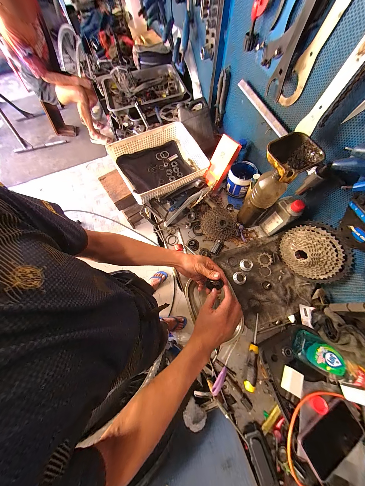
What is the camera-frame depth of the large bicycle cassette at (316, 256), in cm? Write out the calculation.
Edges: (279, 253), (352, 254)
Actual span parallel to the image plane ≈ 22.0 cm
Apparent span = sqrt((352 - 279)^2 + (254 - 253)^2) = 73 px
Focal length ≈ 150 px
Distance = focal length * actual span / apparent span = 150 * 22.0 / 73 = 45.2 cm
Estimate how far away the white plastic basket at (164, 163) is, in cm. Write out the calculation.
Edges: (121, 178), (196, 141)
Actual span parallel to the image plane ≈ 34.0 cm
Apparent span = sqrt((196 - 121)^2 + (178 - 141)^2) = 84 px
Distance = focal length * actual span / apparent span = 150 * 34.0 / 84 = 60.7 cm
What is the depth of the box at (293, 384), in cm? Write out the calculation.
Edges: (285, 365), (300, 398)
Actual span parallel to the image plane ≈ 9.1 cm
Apparent span = sqrt((300 - 285)^2 + (398 - 365)^2) = 36 px
Distance = focal length * actual span / apparent span = 150 * 9.1 / 36 = 37.9 cm
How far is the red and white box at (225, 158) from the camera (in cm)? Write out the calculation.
Edges: (232, 139), (209, 186)
Actual span parallel to the image plane ≈ 20.8 cm
Apparent span = sqrt((232 - 209)^2 + (186 - 139)^2) = 52 px
Distance = focal length * actual span / apparent span = 150 * 20.8 / 52 = 60.0 cm
